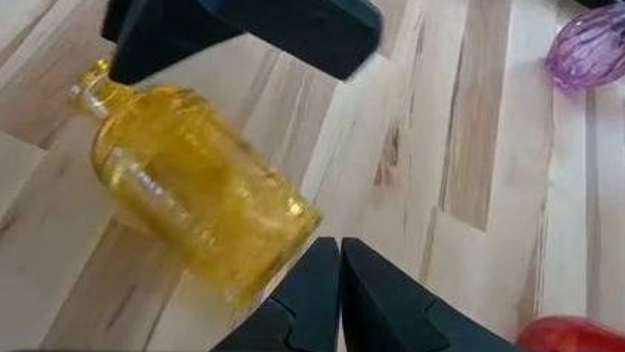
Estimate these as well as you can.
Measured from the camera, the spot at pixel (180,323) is 0.233 metres away.
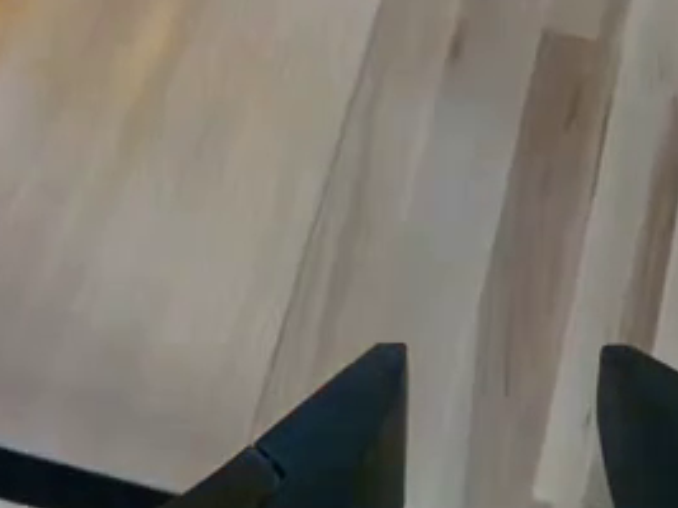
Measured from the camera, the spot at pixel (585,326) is 0.388 metres away.
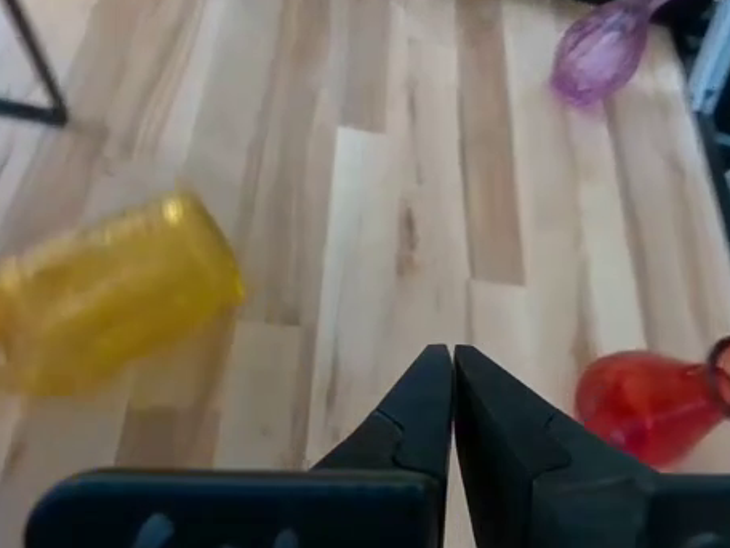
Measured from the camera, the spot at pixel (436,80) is 0.394 metres away.
